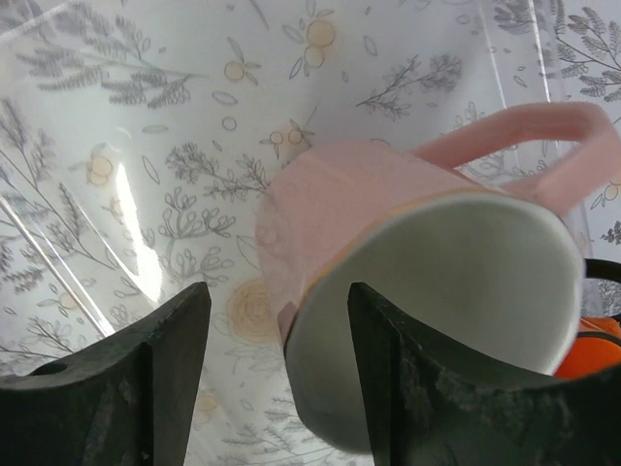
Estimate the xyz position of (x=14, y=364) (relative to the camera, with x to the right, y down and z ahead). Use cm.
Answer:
(-15.0, 6.6, 19.9)

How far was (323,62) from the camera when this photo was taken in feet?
0.631

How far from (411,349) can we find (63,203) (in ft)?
0.552

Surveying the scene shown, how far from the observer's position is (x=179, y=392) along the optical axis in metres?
0.102

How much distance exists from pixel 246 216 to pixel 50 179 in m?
0.090

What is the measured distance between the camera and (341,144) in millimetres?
204

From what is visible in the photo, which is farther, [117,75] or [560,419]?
[117,75]

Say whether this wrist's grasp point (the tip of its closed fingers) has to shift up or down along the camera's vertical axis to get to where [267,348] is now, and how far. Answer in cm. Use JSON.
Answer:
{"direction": "down", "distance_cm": 4.4}

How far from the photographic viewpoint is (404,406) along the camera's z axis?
0.278 ft

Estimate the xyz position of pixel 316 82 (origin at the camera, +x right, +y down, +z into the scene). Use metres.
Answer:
(0.003, -0.069, 0.194)

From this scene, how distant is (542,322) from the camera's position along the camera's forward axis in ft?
0.442

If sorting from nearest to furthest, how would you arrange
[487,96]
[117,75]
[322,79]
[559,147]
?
[117,75], [322,79], [487,96], [559,147]

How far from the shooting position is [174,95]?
18.1cm

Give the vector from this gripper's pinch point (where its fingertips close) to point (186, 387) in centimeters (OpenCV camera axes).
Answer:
(-2.2, 2.2, -3.7)

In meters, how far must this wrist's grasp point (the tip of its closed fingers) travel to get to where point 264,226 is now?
0.060

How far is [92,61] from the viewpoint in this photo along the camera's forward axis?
169 millimetres

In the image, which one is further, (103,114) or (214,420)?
(214,420)

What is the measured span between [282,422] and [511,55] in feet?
0.774

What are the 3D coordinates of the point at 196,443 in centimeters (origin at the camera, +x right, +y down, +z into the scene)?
(-6.7, 12.4, 24.1)

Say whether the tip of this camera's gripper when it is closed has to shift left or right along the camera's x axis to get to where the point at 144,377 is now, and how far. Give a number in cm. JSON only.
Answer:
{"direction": "left", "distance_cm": 2.0}

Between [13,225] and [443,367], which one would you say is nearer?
[443,367]

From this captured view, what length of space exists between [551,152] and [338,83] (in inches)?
5.06

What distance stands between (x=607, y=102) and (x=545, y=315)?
0.539 feet

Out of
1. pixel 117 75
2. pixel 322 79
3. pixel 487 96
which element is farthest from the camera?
pixel 487 96

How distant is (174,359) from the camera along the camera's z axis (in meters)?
0.098

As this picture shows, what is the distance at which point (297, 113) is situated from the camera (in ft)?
0.644

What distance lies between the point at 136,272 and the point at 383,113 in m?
0.144
